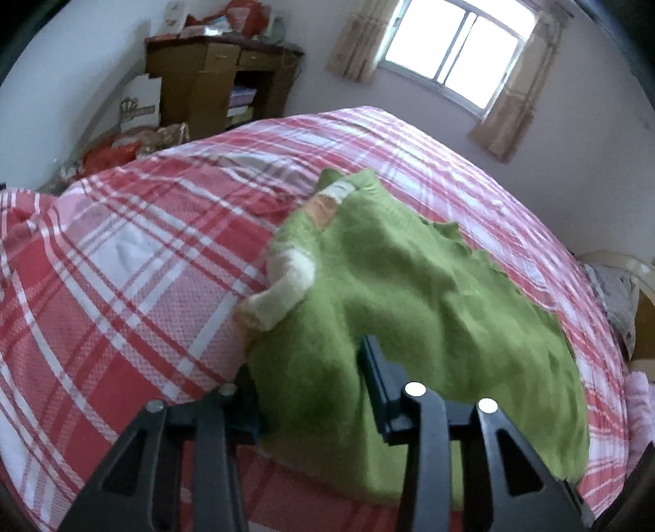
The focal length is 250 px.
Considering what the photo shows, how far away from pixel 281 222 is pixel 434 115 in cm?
207.5

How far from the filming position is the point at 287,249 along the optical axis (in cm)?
11.6

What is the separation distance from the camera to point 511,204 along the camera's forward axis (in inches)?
29.60

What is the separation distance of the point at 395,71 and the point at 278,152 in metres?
1.98

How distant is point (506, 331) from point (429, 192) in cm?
28.5

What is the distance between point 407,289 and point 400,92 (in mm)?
2101

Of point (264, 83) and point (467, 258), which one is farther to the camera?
point (264, 83)

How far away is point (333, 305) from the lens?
0.12 m

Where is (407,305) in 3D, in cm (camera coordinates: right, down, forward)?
(5.4, 1.6, 14.8)

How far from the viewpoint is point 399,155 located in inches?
18.10

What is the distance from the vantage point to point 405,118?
1.64 metres

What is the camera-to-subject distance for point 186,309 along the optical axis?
121mm

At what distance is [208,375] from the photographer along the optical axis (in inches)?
4.16

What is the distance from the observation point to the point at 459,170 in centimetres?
66.8

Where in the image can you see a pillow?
(614, 295)

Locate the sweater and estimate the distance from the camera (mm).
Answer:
(430, 303), 161 mm

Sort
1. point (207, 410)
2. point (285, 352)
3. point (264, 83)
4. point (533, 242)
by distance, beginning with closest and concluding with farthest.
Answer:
point (207, 410) → point (285, 352) → point (533, 242) → point (264, 83)

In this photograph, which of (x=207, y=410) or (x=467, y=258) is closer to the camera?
(x=207, y=410)

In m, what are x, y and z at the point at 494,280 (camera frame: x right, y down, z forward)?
(0.207, 0.002, 0.245)
